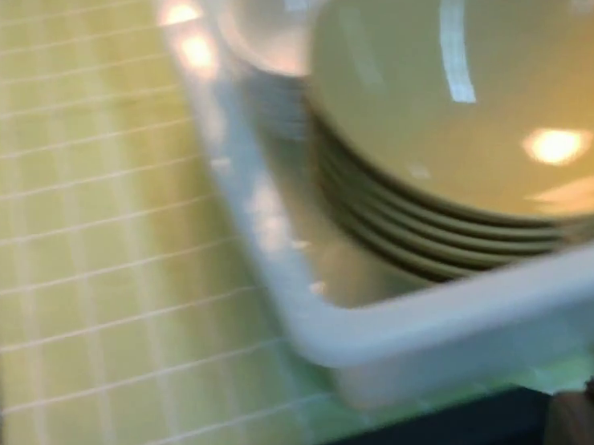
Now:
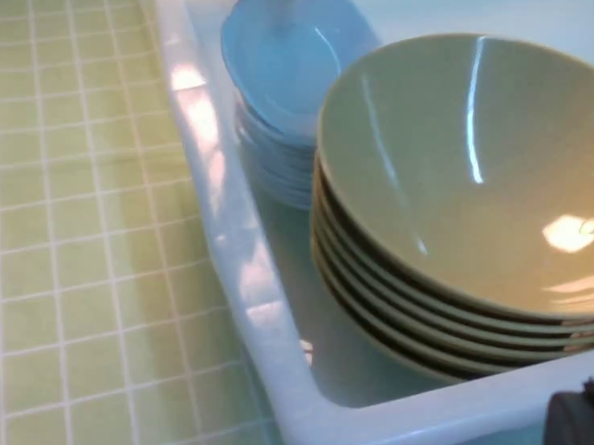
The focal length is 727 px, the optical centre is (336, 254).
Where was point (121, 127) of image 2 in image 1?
[121, 72]
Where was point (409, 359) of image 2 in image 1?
[409, 272]
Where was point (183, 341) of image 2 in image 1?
[195, 270]
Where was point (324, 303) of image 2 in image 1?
[326, 228]
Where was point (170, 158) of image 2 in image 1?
[170, 99]
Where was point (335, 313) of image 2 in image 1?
[336, 236]
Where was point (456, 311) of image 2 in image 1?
[446, 218]
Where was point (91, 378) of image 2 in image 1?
[112, 308]
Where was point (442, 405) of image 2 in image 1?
[435, 301]
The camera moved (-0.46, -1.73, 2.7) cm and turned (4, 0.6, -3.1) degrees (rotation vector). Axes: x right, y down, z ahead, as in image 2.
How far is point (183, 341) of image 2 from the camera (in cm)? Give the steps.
Same point in image 1: (195, 270)
Lens distortion: small
With the camera's turn undone = (195, 270) rotated by (-4, -0.6, 3.1) degrees = (185, 313)
Disparity in y = 313 - 341 = -28 px
Pixels from centre = 313 - 254 = 59 px
Depth = (focal length * move down - pixels from centre * move ahead) / disparity = (727 * (-1.73) - 59 * 2.7) / (-28) = (-1257.71 - 159.3) / (-28) = -1417.01 / (-28) = 50.6 cm
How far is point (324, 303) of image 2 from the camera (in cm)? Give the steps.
Same point in image 1: (326, 228)
Lens distortion: small
With the camera's turn undone = (326, 228) rotated by (-4, -0.6, 3.1) degrees = (318, 278)
Disparity in y = 278 - 303 = -25 px
Pixels from centre = 278 - 254 = 24 px
Depth = (focal length * move down - pixels from centre * move ahead) / disparity = (727 * (-1.73) - 24 * 2.7) / (-25) = (-1257.71 - 64.8) / (-25) = -1322.51 / (-25) = 52.9 cm
